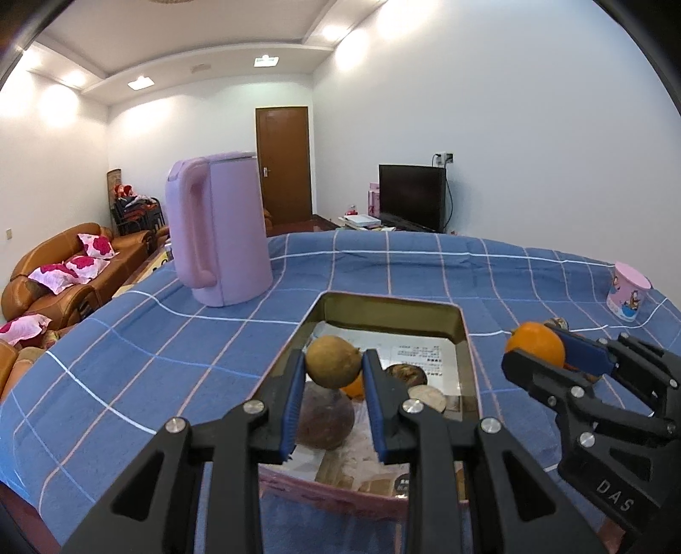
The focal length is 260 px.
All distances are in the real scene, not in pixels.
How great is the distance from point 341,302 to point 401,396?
0.663 ft

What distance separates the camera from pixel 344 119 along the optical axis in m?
2.725

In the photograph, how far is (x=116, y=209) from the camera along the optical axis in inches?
103.85

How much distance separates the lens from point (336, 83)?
263.3cm

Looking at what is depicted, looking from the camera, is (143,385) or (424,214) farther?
(424,214)

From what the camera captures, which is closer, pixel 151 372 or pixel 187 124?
pixel 151 372

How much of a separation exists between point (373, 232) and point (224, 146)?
405.5 cm

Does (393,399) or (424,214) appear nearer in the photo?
(393,399)

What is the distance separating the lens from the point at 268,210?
4084 millimetres

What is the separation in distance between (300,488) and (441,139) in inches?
76.54

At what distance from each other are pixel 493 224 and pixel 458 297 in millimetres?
1254

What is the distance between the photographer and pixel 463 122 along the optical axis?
123.8 centimetres

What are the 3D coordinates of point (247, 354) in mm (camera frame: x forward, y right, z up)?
(256, -89, -65)

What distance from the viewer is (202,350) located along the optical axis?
0.852ft

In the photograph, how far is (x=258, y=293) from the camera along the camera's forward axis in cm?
38.4

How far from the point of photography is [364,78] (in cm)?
205.2

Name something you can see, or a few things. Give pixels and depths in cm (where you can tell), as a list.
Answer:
- small orange (354, 387)
- tin (385, 304): 26.9 cm

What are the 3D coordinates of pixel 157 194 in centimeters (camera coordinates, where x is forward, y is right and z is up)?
(321.0, -277.4, 153.4)
